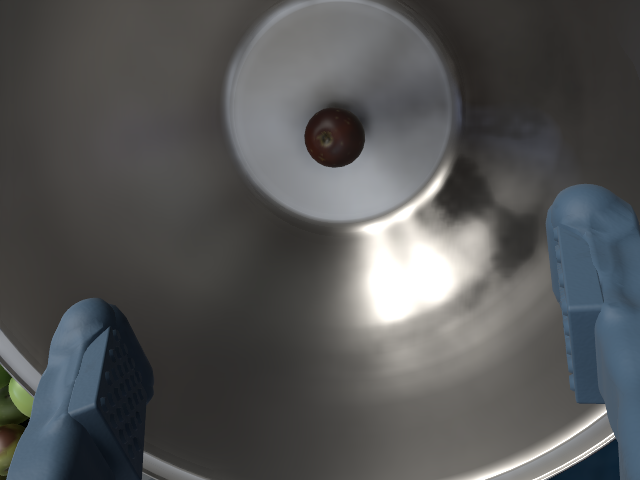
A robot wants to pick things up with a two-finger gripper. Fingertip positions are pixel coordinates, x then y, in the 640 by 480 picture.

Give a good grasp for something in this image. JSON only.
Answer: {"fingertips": [[292, 105], [382, 158]]}

